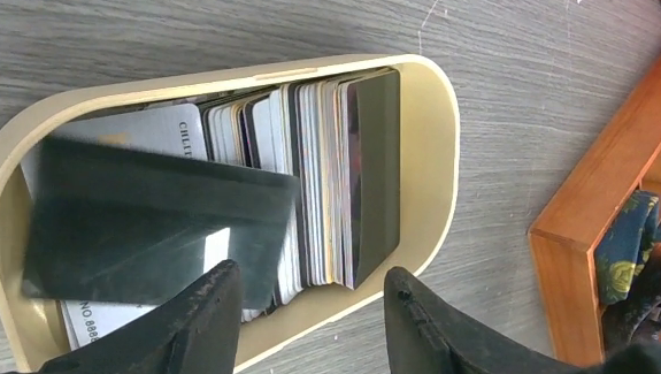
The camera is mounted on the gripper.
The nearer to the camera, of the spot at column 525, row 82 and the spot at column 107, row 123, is the spot at column 107, row 123.
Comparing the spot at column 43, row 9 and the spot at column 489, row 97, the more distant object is the spot at column 489, row 97.
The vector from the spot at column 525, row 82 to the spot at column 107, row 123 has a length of 28.3 cm.
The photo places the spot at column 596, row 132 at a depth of 43.6 cm.
